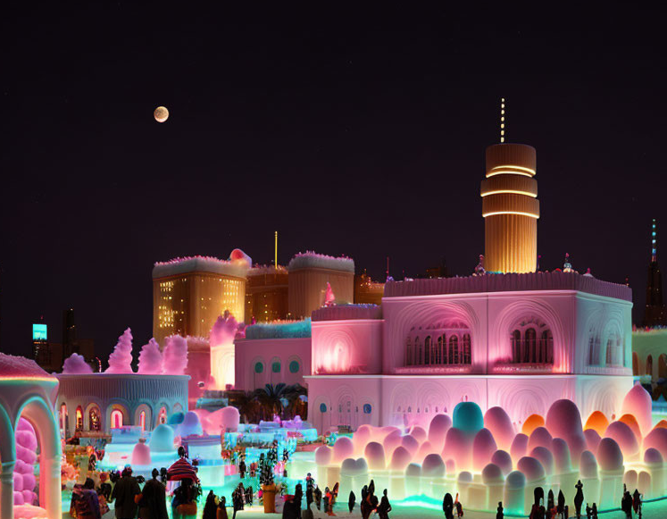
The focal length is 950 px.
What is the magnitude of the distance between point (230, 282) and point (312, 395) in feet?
89.5

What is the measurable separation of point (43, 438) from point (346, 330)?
2673cm

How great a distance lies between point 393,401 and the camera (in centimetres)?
4239

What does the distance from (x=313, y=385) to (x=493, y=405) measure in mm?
9150

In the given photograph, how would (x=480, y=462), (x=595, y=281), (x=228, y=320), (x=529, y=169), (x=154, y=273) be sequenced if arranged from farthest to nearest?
(x=154, y=273) > (x=228, y=320) > (x=529, y=169) > (x=595, y=281) > (x=480, y=462)

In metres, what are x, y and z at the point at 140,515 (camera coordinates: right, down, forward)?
(-3.24, 4.31, 15.95)

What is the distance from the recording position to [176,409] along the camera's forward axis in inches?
1908

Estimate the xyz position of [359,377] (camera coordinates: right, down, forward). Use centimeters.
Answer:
(118, 538, 4334)

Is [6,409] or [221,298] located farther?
[221,298]

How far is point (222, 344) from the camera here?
6085 centimetres

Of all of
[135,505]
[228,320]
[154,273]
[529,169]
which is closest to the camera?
[135,505]

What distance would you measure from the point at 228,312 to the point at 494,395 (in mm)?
26399

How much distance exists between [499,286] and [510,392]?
177 inches

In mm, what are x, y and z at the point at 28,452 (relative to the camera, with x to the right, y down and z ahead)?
(-6787, 4287, 21075)

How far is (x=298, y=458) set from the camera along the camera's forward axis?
2981cm

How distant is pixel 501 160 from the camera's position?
4781cm

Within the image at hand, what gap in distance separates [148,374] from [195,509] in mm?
29503

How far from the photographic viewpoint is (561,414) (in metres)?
27.4

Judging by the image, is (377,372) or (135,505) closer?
(135,505)

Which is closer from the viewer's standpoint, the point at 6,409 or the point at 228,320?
the point at 6,409

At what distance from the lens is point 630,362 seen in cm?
4262

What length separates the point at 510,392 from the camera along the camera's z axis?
39.3 m

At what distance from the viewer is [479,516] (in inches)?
940
